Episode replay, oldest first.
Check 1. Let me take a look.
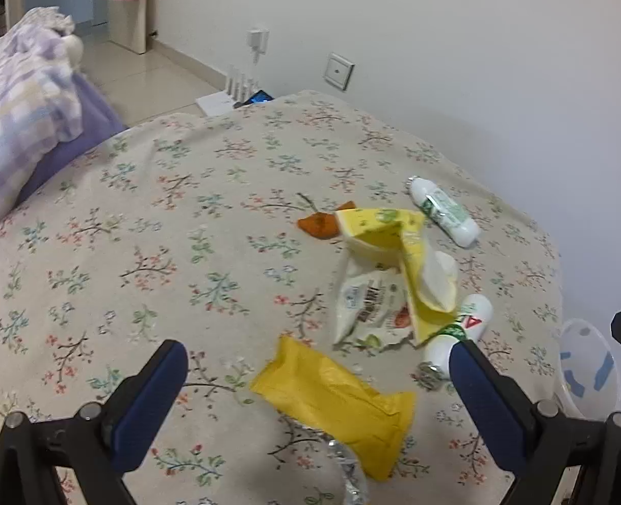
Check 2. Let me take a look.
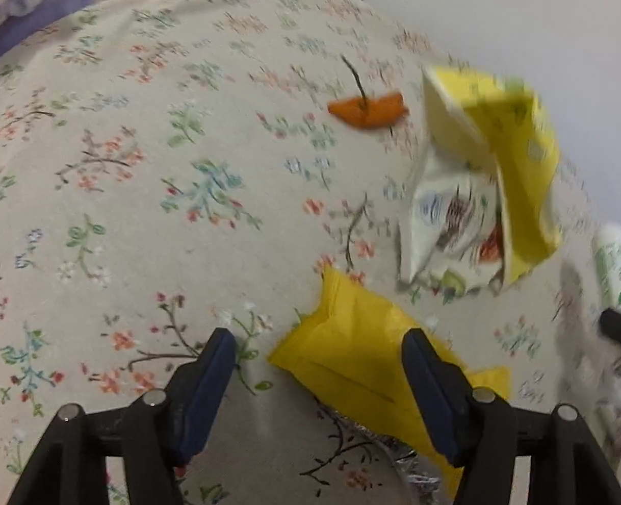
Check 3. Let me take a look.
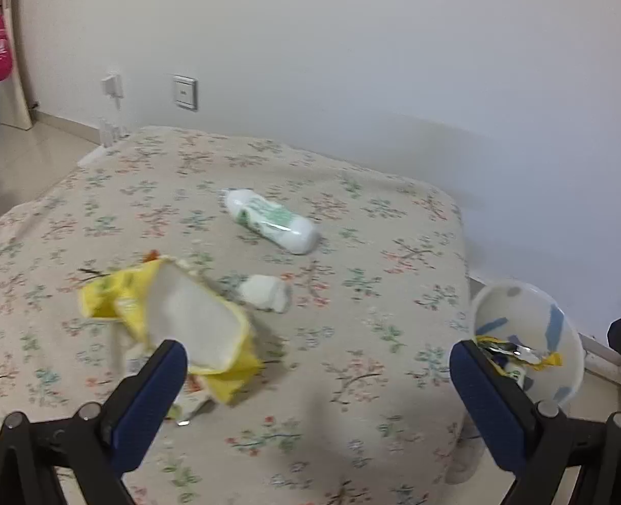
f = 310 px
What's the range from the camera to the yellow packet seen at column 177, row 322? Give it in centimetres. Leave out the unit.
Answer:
17.9
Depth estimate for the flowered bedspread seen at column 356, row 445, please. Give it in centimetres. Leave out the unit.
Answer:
20.1
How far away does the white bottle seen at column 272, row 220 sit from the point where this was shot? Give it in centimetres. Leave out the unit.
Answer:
32.1
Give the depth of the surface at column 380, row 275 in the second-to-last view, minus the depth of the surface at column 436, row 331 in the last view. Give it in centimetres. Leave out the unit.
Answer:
-11.7
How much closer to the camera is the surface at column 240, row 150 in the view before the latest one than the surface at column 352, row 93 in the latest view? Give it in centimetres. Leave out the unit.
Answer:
36.3
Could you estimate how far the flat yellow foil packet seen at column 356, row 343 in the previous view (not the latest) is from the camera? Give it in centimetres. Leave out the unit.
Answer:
12.2
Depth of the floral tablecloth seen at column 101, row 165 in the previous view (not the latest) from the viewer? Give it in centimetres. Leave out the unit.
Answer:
14.1
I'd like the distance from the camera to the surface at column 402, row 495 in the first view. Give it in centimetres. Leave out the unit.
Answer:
17.8
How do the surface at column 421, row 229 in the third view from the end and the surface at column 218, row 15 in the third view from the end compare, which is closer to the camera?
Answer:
surface at column 421, row 229 in the third view from the end
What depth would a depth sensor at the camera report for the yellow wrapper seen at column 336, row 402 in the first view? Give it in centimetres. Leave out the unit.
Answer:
20.7
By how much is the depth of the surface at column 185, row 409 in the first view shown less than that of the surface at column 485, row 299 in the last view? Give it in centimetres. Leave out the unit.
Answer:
14.7
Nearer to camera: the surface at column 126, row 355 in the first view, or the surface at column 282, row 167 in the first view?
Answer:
surface at column 126, row 355 in the first view
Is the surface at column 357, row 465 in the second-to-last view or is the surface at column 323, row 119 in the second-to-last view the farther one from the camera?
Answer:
surface at column 323, row 119 in the second-to-last view
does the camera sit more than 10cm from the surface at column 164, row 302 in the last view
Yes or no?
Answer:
yes
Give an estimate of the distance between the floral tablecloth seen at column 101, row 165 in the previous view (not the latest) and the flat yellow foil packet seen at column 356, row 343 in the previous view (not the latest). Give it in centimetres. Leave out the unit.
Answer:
16.0
